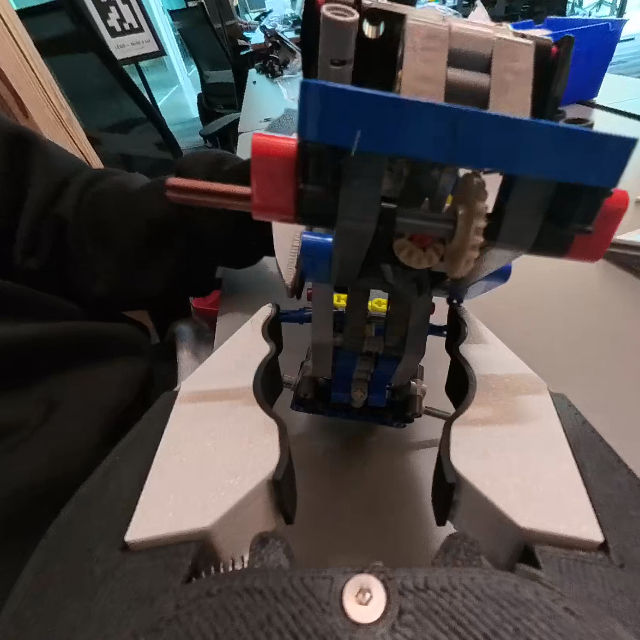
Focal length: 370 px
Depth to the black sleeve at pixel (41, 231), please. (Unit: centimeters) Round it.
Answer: The black sleeve at pixel (41, 231) sits about 36 cm away.
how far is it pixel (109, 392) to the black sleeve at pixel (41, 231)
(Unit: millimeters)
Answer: It's about 188 mm.
